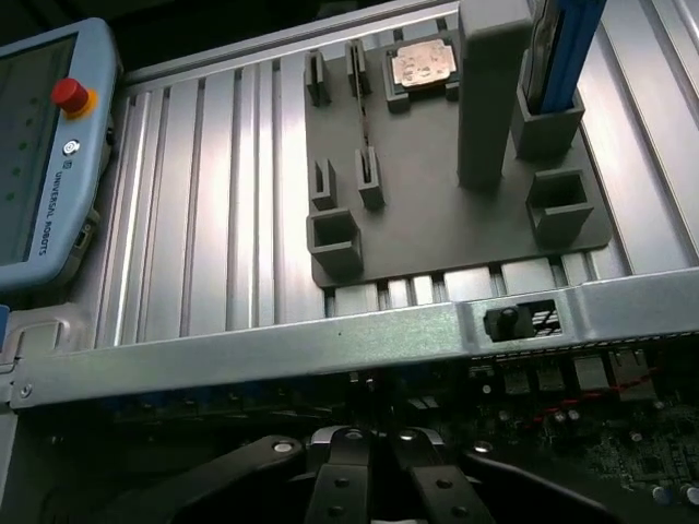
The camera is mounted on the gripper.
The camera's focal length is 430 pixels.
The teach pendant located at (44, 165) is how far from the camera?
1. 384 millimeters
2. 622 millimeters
1
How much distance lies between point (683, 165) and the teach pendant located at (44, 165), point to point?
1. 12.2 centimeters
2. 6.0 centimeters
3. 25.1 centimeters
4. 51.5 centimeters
4
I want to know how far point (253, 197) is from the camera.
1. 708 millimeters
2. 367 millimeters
2
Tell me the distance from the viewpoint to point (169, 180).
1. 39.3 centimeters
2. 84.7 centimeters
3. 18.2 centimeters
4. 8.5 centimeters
1
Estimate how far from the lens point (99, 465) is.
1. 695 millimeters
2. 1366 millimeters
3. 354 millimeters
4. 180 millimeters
4
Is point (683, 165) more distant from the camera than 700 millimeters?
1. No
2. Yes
1
